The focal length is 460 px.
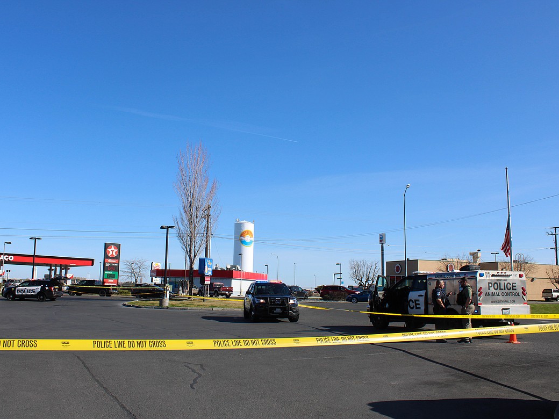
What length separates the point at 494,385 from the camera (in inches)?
286

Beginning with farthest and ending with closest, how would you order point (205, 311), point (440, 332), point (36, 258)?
point (36, 258) → point (205, 311) → point (440, 332)

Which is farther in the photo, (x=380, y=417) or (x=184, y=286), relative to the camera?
(x=184, y=286)

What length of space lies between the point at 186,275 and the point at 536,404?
63.5 meters

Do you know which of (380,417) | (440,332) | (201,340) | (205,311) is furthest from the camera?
(205,311)

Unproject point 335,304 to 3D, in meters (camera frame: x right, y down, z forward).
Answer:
(4.92, 8.42, 41.08)

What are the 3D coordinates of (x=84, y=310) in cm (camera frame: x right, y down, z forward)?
(-990, 516, 2360)

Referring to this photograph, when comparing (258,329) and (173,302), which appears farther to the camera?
(173,302)

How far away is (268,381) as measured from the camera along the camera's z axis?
7445mm

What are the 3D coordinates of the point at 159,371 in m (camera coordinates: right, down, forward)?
(-2.06, 2.79, 7.98)

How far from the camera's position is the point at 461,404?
244 inches

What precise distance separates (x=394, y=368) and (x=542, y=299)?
2355 inches

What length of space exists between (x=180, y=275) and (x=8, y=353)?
207ft

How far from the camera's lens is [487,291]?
13478mm

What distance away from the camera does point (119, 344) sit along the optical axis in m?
7.70

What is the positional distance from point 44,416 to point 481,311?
11.6 m

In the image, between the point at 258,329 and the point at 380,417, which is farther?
the point at 258,329

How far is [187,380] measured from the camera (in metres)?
7.39

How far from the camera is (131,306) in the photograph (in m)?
29.6

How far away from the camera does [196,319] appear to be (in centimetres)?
1868

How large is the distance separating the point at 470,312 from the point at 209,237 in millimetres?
29002

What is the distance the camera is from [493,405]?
614 cm

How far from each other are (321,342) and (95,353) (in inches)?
202
